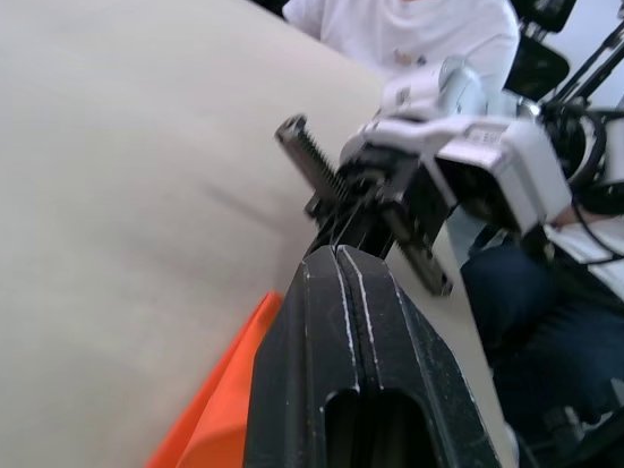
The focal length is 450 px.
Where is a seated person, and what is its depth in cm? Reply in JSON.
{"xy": [404, 16], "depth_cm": 87.9}
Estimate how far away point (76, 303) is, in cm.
15.6
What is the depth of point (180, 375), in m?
0.153
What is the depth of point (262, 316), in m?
0.187
